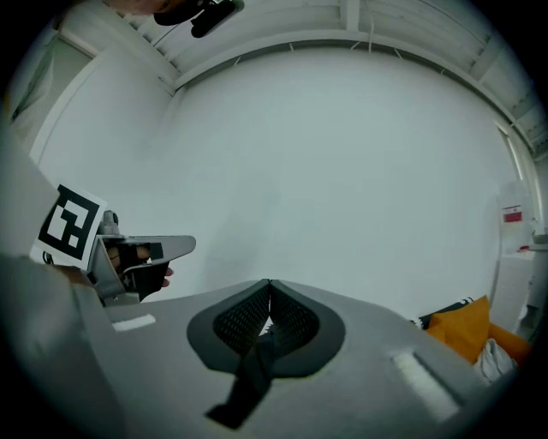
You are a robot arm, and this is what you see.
Prompt: Can you tell how far the point at column 376, row 243 is from the camera?
a) 283 mm b) 421 mm
Response: b

Prompt: Can you tell how far the point at column 299, row 233 is from the camera?
a) 717 mm b) 510 mm
Response: b

Prompt: Can you tell how far the point at column 228, row 123 is from the camera?
a) 458 mm b) 201 mm c) 303 mm d) 692 mm
Response: d

